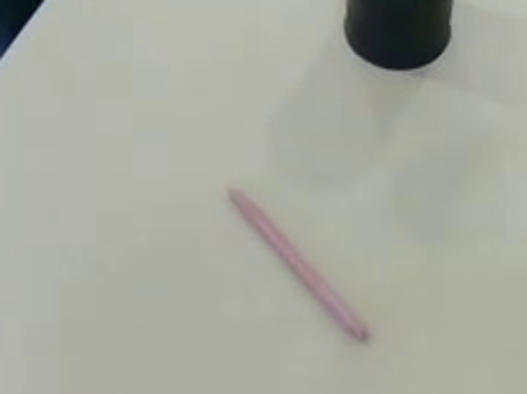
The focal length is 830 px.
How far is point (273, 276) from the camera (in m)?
0.562
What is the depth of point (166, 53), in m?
0.631
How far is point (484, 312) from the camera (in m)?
0.537
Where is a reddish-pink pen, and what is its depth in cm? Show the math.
Location: (331, 303)
Edges: (230, 190), (365, 340)
Apparent size = √((365 - 230)² + (340 - 190)²) = 202 px
True size ≈ 14.3 cm
Depth = focal length × true size / apparent size = 830 × 14.3 / 202 = 58.8 cm
